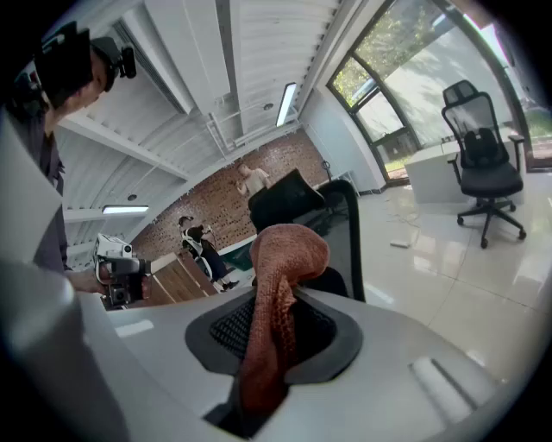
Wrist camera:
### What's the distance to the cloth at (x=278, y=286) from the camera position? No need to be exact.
Maybe 0.08 m.

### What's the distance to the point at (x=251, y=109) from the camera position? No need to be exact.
Maybe 2.08 m.

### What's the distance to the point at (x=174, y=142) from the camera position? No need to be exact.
Maybe 1.76 m.

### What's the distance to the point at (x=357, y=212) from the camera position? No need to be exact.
Maybe 0.37 m.

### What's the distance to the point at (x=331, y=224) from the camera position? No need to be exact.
Maybe 0.44 m.

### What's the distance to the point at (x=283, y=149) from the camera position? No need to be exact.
Maybe 3.32 m.

